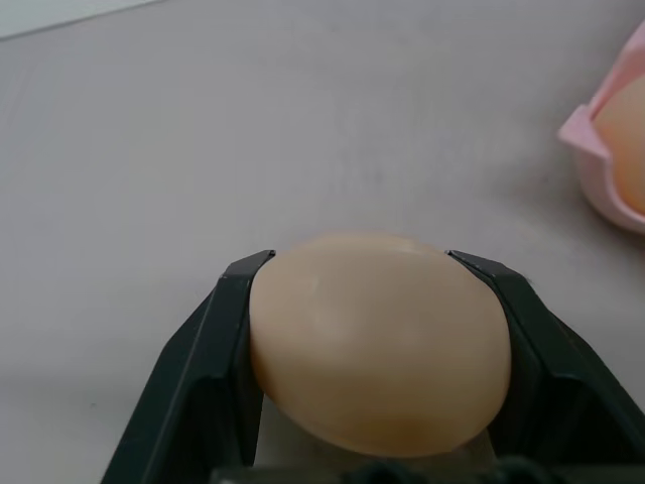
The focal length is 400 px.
| the spot at x=369, y=460 range from camera | 7.1 centimeters. |
| distance from camera to the spot at x=356, y=269 | 6.9 centimeters. |
| the spot at x=230, y=357 depth value | 6.1 centimeters. |
